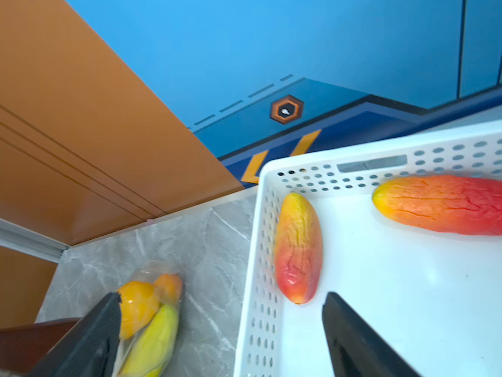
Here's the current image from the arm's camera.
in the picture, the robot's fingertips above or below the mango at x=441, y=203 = below
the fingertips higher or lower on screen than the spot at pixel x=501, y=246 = lower
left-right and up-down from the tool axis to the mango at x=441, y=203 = right by 213 mm, down by 54 mm
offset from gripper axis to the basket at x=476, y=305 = right by 229 mm, down by 121 mm
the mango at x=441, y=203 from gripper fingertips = 262 mm
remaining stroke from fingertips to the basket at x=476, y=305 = 88 mm
